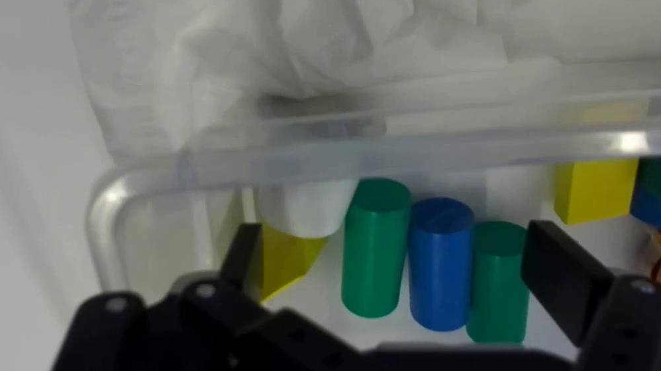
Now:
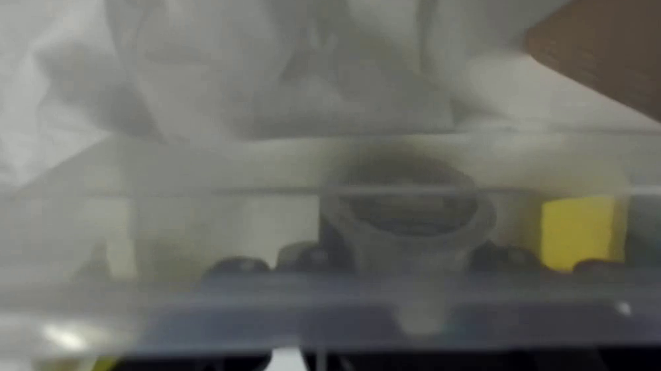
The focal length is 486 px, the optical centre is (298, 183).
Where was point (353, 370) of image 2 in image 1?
on the gripper
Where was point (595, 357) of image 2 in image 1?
on the gripper
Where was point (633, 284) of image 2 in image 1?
on the gripper
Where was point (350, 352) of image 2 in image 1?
on the gripper
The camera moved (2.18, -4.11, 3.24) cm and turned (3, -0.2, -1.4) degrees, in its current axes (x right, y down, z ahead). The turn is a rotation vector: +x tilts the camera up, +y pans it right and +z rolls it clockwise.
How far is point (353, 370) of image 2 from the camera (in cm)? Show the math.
Same point in image 1: it moves with the camera, so can't triangulate
Depth by eye ≈ 8.2 cm
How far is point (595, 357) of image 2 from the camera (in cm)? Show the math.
Same point in image 1: it moves with the camera, so can't triangulate
Depth by eye ≈ 8.6 cm
